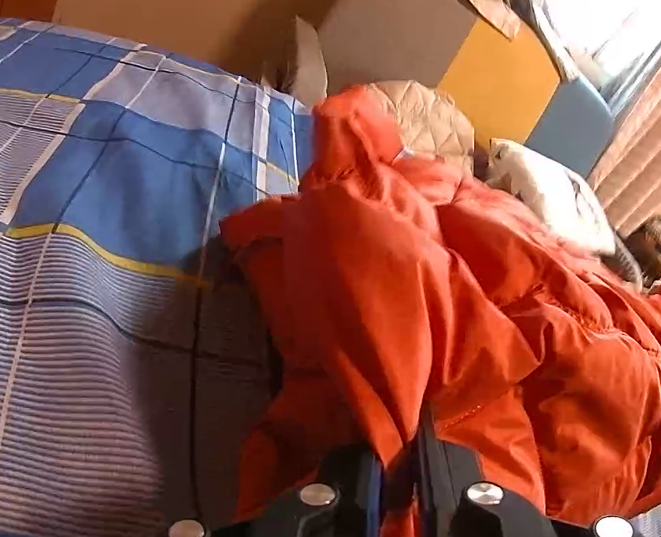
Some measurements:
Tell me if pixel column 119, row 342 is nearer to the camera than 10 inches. yes
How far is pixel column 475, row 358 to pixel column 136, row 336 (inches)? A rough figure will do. 6 inches
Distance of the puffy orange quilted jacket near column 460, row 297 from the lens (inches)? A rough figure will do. 5 inches
